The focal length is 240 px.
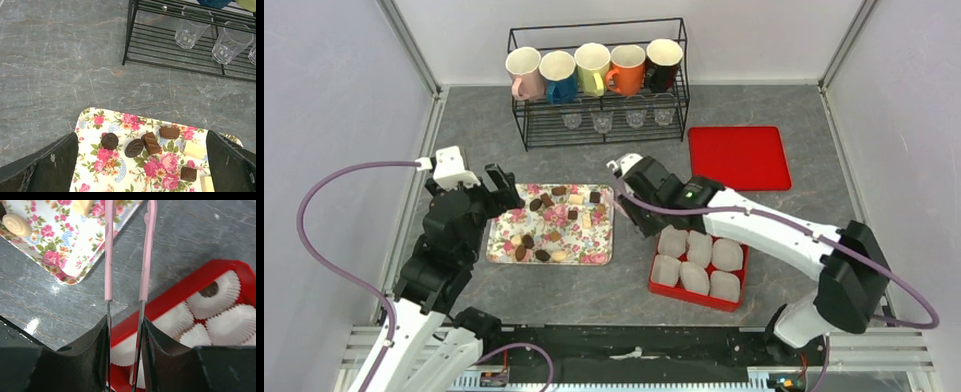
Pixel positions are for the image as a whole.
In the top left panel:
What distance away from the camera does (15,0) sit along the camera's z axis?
0.532 metres

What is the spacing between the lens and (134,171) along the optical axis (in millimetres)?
386

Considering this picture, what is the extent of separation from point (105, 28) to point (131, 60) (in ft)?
0.316

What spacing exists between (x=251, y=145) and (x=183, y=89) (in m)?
0.170

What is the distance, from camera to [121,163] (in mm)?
389

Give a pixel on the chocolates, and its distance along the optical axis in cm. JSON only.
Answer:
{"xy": [133, 147], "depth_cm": 39.5}

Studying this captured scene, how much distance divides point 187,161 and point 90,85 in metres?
0.220

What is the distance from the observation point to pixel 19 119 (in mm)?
405

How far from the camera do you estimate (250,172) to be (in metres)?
0.085

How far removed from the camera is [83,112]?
419 mm

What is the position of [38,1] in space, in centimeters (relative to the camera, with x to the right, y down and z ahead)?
(-18.9, -20.1, 54.0)

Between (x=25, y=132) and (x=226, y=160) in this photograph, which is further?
(x=25, y=132)

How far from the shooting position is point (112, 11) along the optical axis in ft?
1.838

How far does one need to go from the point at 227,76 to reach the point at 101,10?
0.312 m

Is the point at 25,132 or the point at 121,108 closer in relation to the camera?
the point at 25,132

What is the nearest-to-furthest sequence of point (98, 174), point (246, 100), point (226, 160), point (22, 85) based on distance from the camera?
1. point (226, 160)
2. point (98, 174)
3. point (22, 85)
4. point (246, 100)

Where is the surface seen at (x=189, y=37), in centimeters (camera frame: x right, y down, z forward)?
(12.7, -12.1, 50.3)

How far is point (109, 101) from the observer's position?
0.446 metres
